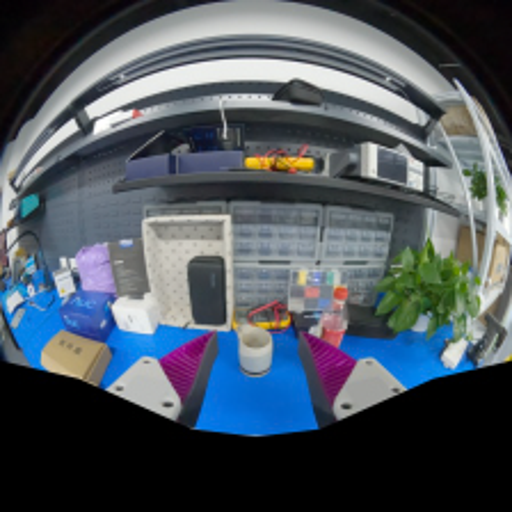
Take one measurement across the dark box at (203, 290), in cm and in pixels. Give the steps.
Real size ≈ 10.0 cm
Endpoints: (190, 290), (225, 290)
Size in pixels = 225 − 190 = 35 px
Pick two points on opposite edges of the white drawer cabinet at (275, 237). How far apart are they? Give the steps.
Real size ≈ 17.4 cm
Endpoints: (275, 204), (275, 261)
Size in pixels = 261 − 204 = 57 px
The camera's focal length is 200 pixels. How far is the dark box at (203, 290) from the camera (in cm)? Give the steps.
Depth = focal length × real size / size in pixels = 200 × 10.0 / 35 = 57.1 cm
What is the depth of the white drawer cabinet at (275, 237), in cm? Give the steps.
Depth = focal length × real size / size in pixels = 200 × 17.4 / 57 = 61.1 cm
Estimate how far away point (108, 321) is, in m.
0.50
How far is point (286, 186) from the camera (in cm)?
69.9
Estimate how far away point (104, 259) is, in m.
0.55
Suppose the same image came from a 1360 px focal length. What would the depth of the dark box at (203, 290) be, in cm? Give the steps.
Depth = focal length × real size / size in pixels = 1360 × 10.0 / 35 = 388.6 cm
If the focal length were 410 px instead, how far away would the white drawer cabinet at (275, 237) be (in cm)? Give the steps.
Depth = focal length × real size / size in pixels = 410 × 17.4 / 57 = 125.2 cm
